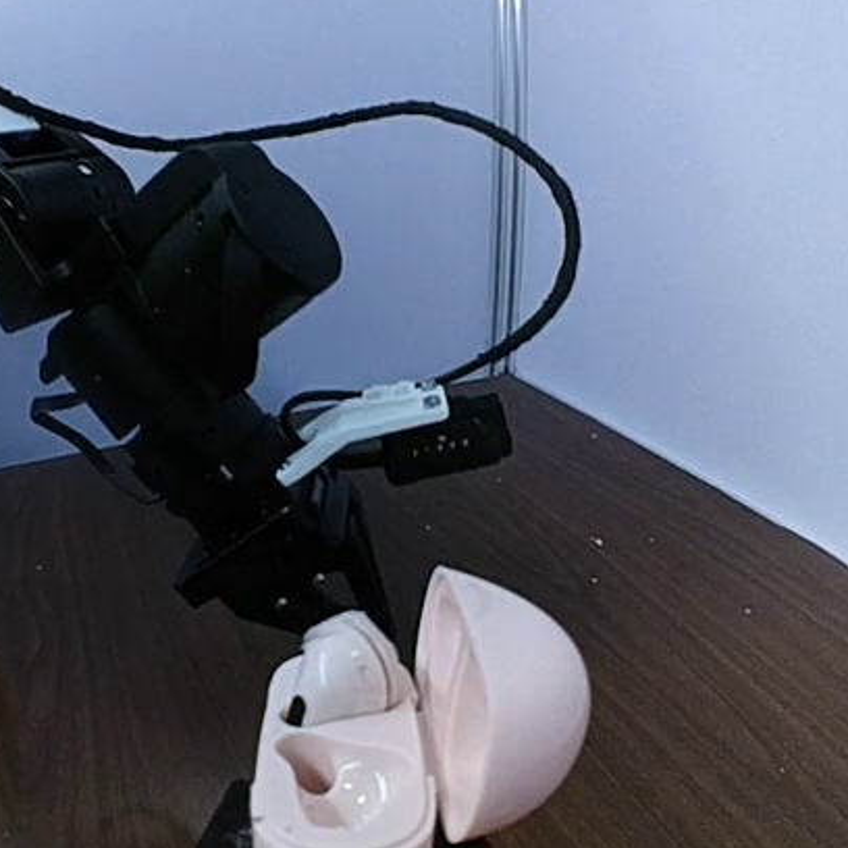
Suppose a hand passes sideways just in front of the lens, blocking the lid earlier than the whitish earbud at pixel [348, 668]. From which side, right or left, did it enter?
right
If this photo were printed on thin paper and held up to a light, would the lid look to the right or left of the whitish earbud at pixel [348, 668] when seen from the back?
left
